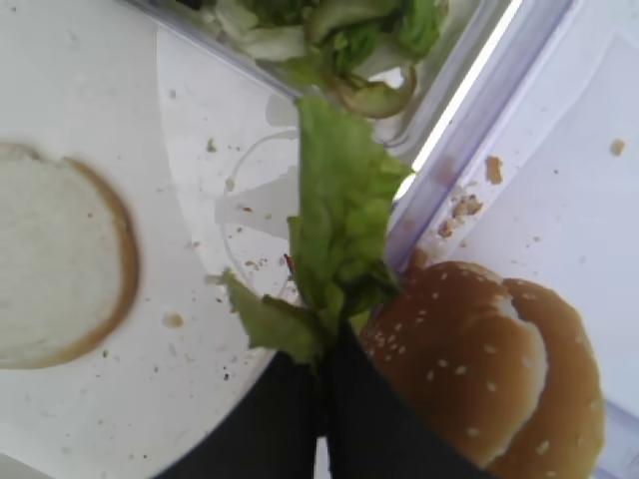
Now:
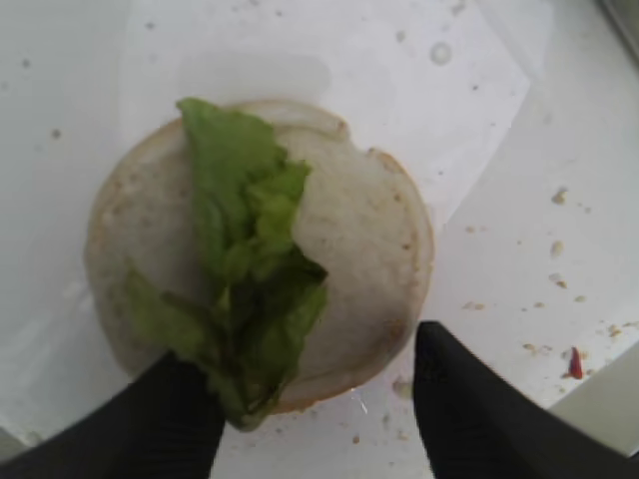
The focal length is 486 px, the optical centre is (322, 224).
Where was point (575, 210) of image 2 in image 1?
[229, 151]
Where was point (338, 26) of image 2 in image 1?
[5, 89]
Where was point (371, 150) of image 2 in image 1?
[63, 159]
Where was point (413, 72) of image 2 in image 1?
[65, 99]
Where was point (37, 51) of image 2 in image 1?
out of view
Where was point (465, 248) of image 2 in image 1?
[163, 205]
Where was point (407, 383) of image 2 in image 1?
[173, 316]
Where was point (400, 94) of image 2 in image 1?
[64, 116]
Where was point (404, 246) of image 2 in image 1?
[88, 215]
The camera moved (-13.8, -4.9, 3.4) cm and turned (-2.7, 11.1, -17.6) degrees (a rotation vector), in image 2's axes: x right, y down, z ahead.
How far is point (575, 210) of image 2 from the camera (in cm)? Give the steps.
In image 1: (229, 151)
Lens distortion: small
Corrected for the turn = (229, 151) rotated by (2.7, -11.1, 17.6) degrees = (159, 82)
Shift in x = 159 - 575 = -416 px
Pixels from centre = 159 - 322 = -163 px
Depth = (focal length · move right - pixels from centre · move ahead) / shift = (486 · (-13.8) - (-163) · 3.4) / (-416) = (-6706.8 - (-554.2)) / (-416) = -6152.6 / (-416) = 14.8 cm
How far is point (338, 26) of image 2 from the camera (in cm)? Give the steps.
In image 1: (5, 89)
Lens distortion: small
Corrected for the turn = (5, 89) rotated by (2.7, -11.1, 17.6) degrees = (-84, -82)
Shift in x = -84 - 338 = -422 px
Pixels from centre = -84 - 322 = -406 px
Depth = (focal length · move right - pixels from centre · move ahead) / shift = (486 · (-13.8) - (-406) · 3.4) / (-422) = (-6706.8 - (-1380.4)) / (-422) = -5326.4 / (-422) = 12.6 cm
